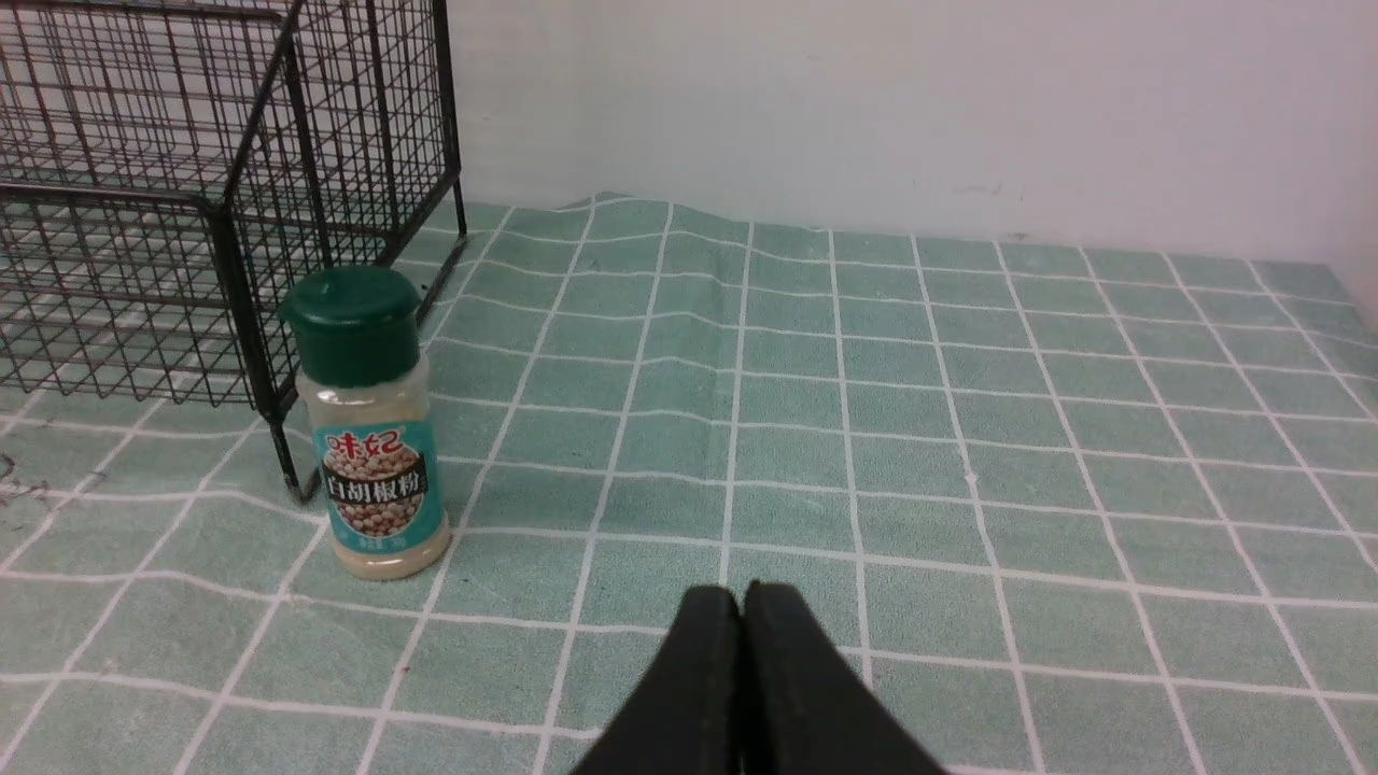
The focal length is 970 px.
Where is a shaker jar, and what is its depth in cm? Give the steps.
Position in the image: (368, 424)
Edges: (340, 267), (411, 574)
Size in the image = sqrt((411 - 340)^2 + (574 - 267)^2) = 315 px
True size: about 10.7 cm
Distance from the camera = focal length * true size / size in the image = 970 * 10.7 / 315 = 32.9 cm
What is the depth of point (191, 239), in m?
0.54
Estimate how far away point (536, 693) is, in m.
0.30
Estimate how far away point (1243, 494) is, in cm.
40.2
